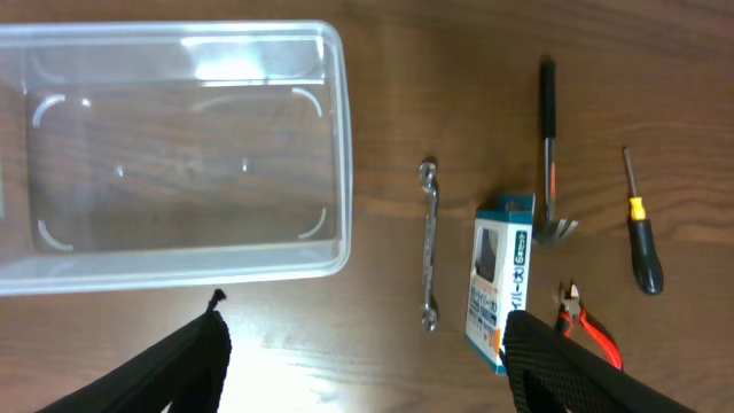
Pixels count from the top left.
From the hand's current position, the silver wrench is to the right.
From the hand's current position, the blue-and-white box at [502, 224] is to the right.
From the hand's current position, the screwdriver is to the right.
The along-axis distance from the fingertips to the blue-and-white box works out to twenty centimetres.
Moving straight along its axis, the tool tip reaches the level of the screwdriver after twenty-four centimetres.
